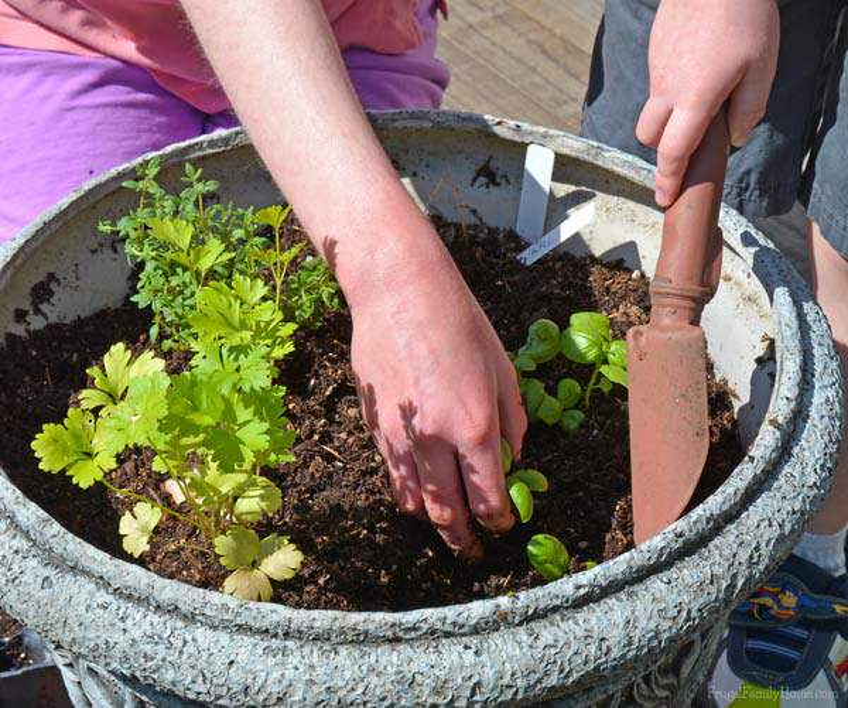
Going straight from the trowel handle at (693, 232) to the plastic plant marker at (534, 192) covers 20.3 cm.
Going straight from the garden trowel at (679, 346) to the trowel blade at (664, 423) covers 4.5 cm.
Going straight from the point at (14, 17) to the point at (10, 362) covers 33.4 cm.
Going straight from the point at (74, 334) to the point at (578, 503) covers 35.2 cm.
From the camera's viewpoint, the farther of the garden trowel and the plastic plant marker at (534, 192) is the plastic plant marker.
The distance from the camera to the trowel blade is 93.4 cm.
